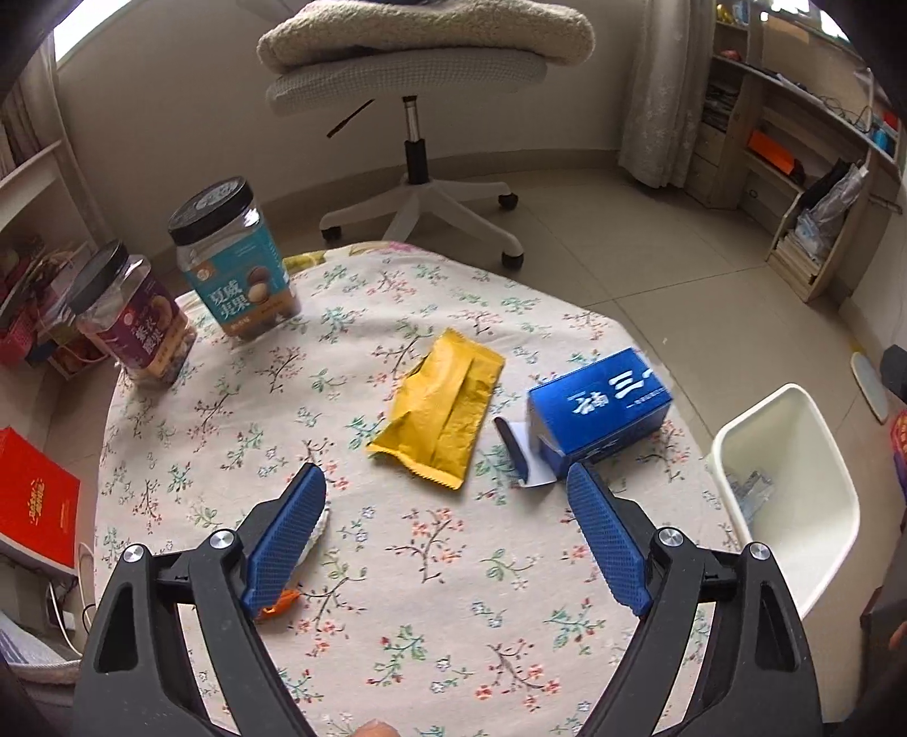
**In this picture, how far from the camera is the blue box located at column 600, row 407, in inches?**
9.0 in.

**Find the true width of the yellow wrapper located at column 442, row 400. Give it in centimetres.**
6.9 cm.

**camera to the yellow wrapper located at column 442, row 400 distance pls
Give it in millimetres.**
265 mm.

